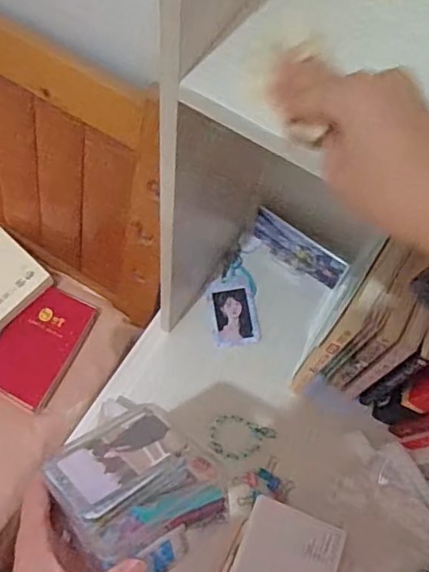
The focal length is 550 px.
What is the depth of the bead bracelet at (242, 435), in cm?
75.5
